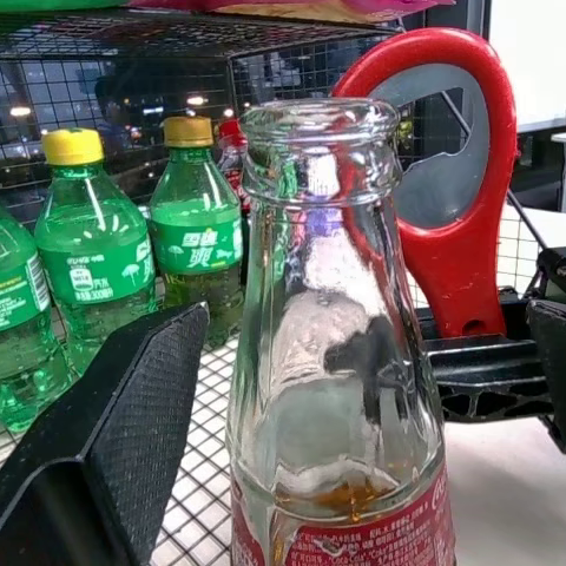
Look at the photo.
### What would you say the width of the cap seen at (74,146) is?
0.019 m.

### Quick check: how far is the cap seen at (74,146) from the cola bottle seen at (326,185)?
0.221 m.

